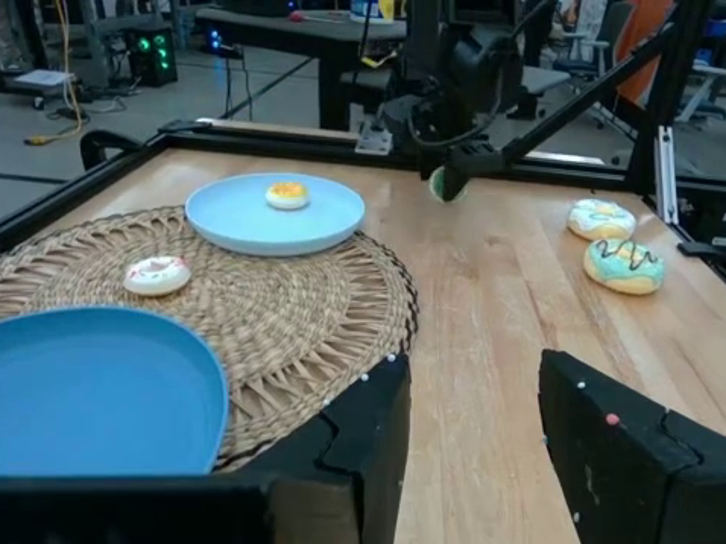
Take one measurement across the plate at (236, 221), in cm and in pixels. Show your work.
Physical size: about 17.8 cm
Edge pixels: (187, 215), (363, 215)
Size in the image = 363 - 187 = 176 px
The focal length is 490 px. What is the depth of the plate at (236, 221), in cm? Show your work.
Depth = focal length * physical size / size in the image = 490 * 17.8 / 176 = 49.6 cm
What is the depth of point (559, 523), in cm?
27.1
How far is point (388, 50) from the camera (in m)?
1.02
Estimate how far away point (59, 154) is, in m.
2.71
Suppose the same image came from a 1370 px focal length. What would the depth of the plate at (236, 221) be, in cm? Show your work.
Depth = focal length * physical size / size in the image = 1370 * 17.8 / 176 = 138.6 cm
